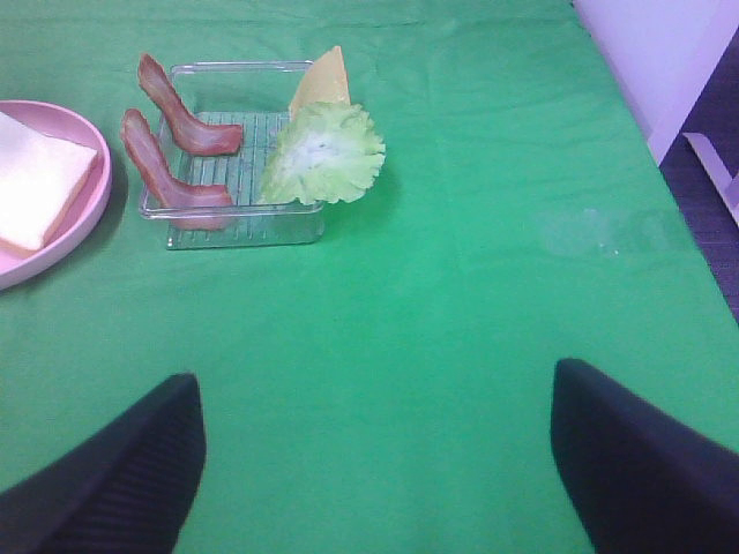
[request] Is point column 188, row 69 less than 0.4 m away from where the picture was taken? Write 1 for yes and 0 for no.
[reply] 0
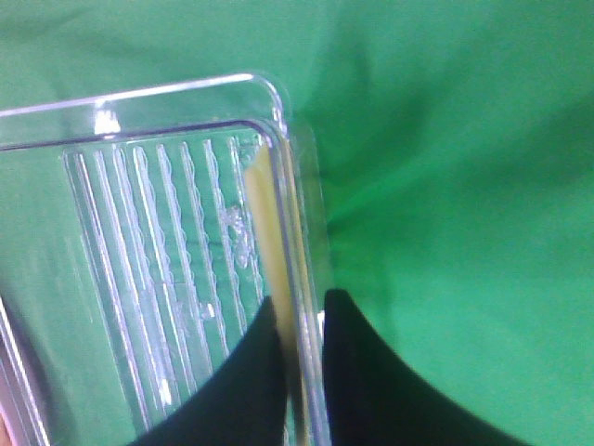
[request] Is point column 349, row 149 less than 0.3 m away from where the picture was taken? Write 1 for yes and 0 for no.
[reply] 1
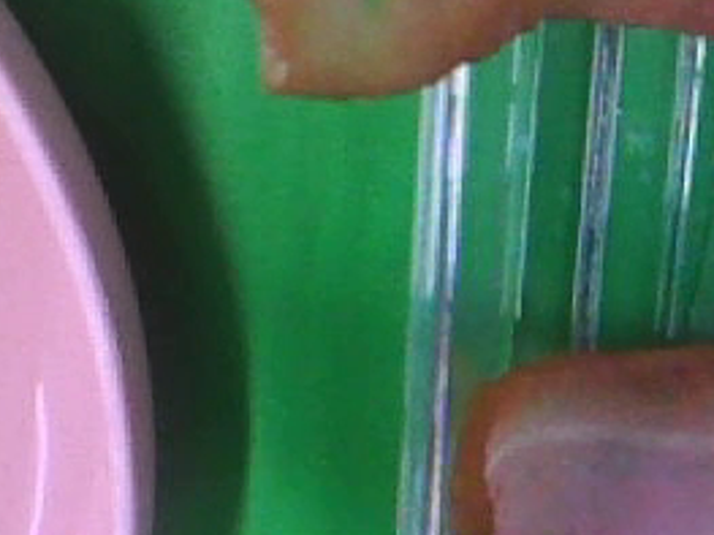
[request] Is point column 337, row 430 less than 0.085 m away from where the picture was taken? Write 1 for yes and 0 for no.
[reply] 0
